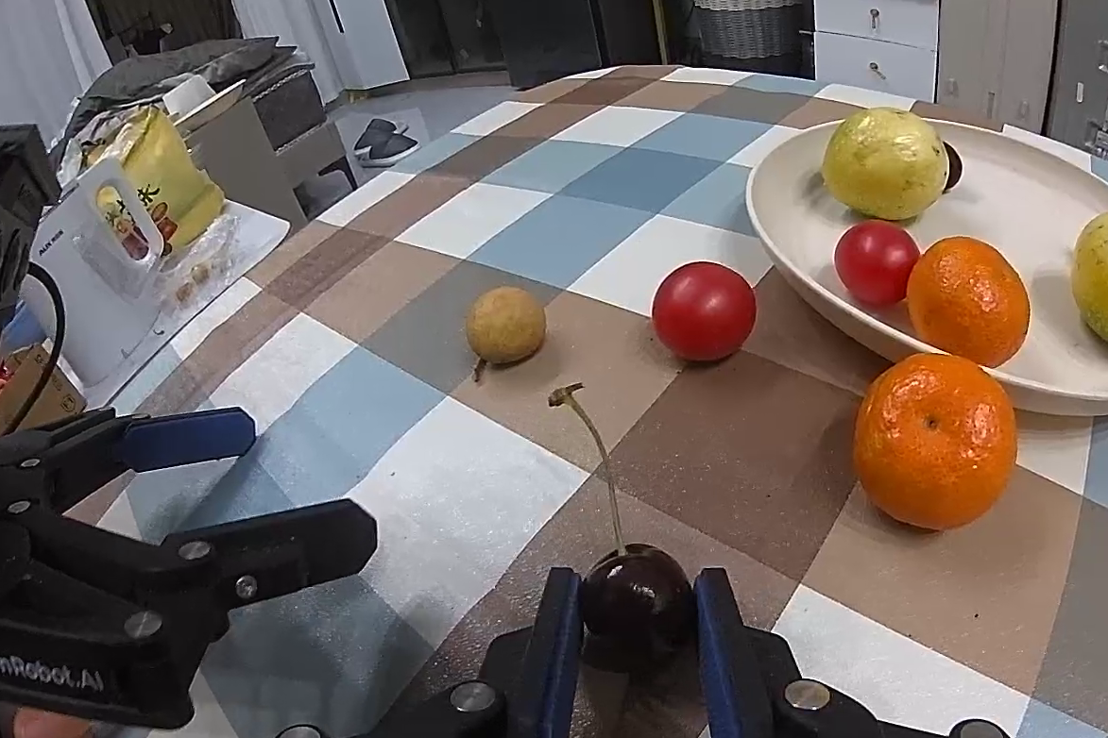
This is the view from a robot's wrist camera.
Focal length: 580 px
Should a person facing the camera turn left to look at the cream bowl at pixel (796, 236)?
=> yes
If columns are counted from the image's right edge, is the small tan longan at pixel (504, 326)'s column number minus the red tomato at pixel (702, 310)'s positive or negative?
=> positive
To make the red tomato at pixel (702, 310)'s bounding box enclose the small tan longan at pixel (504, 326) as well, do you extend it on the right or left side?
=> left
If the photo were flipped vertically, which side would the loose tangerine at pixel (934, 441) be on, right or left?
=> right
Panning which way, right or left, would bring the cream bowl at pixel (796, 236) through the centre of the view before it exits?
=> right
If the camera focused exactly on the loose tangerine at pixel (934, 441), would the small tan longan at pixel (504, 326) be blurred because it lies behind the focus or in front of the focus?
=> behind the focus
